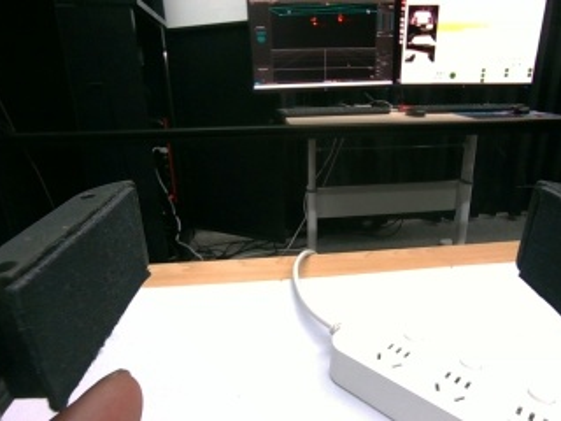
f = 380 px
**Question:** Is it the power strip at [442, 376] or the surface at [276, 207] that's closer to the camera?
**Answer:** Looks like the power strip at [442, 376].

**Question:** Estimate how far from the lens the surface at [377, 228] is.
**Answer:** I'd say 2.60 metres.

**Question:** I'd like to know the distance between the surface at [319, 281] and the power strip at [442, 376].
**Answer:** Straight line: 0.20 metres.

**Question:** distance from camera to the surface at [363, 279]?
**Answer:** I'd say 0.43 metres.

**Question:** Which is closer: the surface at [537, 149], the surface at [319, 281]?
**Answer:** The surface at [319, 281] is in front.

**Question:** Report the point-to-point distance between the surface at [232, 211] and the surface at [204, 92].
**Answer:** Estimated: 0.70 metres.

